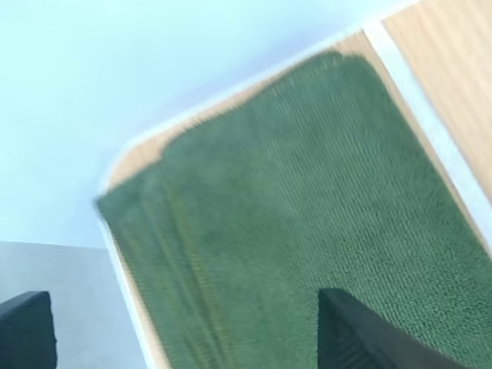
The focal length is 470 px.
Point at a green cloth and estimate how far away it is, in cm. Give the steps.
Position in the image: (307, 189)
Edges: (159, 337), (455, 203)
Size in the image = √((455 − 159)² + (337 − 203)²) = 325 px
Physical size ≈ 18.4 cm
Depth = focal length × physical size / size in the image = 470 × 18.4 / 325 = 26.6 cm
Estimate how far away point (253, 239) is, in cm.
27.1
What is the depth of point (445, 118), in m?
0.266
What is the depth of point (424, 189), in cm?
26.2
